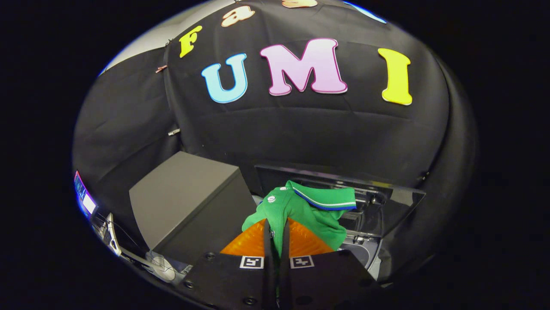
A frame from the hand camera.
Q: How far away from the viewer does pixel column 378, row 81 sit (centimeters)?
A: 36.7
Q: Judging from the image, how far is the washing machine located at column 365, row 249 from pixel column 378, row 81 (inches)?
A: 26.6
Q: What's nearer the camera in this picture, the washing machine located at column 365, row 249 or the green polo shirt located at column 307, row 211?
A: green polo shirt
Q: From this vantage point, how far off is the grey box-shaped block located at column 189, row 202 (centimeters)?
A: 23.2
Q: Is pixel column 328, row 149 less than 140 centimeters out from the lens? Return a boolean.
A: True
